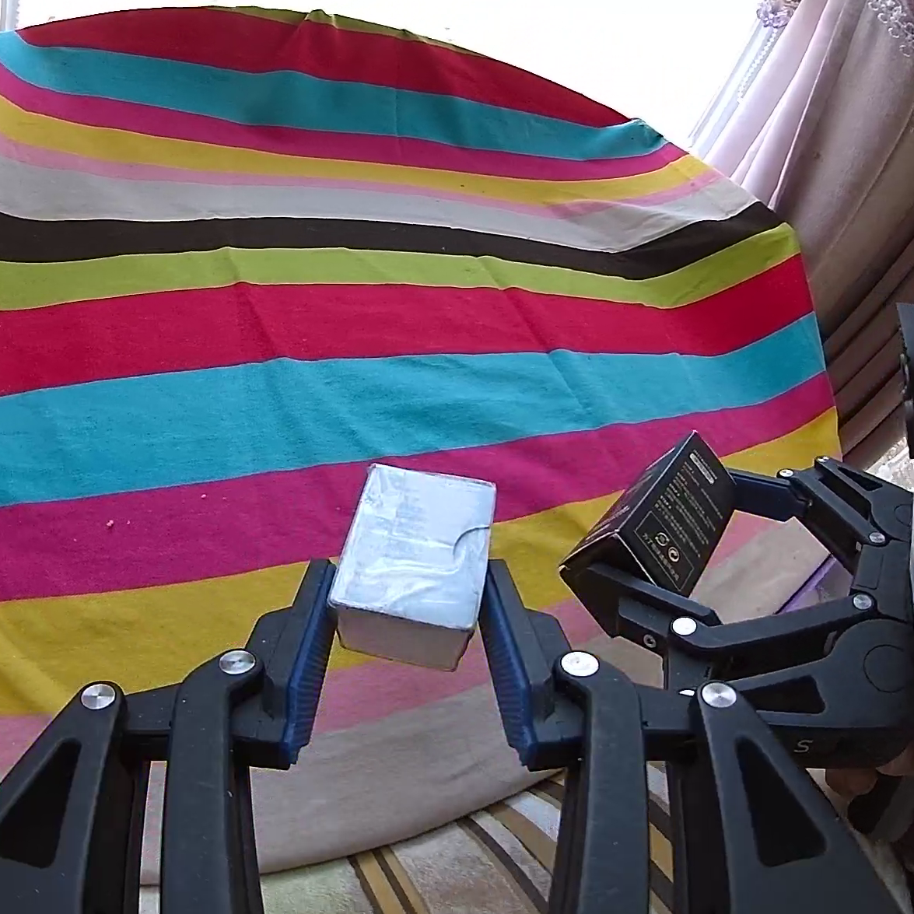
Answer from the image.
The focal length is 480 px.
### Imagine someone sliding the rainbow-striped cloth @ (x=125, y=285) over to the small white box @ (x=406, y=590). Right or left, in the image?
Right.

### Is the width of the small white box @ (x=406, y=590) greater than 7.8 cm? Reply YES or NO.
NO.

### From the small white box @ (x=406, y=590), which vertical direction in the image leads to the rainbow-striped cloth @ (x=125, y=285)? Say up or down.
Up.

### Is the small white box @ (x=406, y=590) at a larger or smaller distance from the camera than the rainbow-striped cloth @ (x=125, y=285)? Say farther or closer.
Closer.

